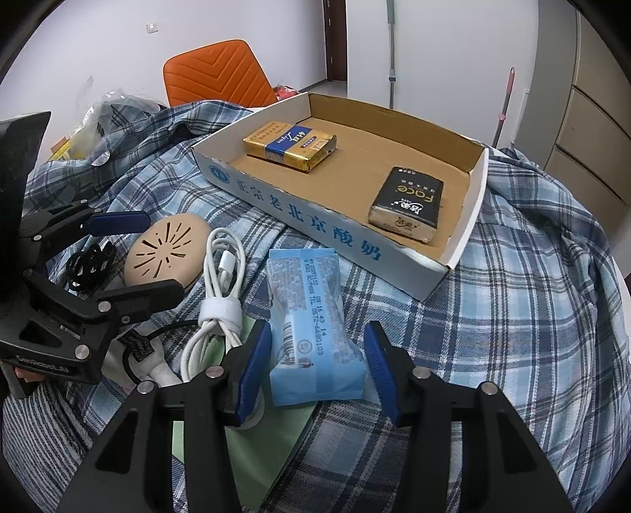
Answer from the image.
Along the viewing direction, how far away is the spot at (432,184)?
6.8 in
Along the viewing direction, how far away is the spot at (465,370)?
4.4 in
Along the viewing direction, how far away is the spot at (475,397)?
2.4 in
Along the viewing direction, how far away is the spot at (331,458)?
3.6 in
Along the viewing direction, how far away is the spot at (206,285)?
5.1 in
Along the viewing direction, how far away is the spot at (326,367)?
3.7 in
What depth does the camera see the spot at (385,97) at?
40.3 in
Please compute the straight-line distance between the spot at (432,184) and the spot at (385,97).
47.6 in
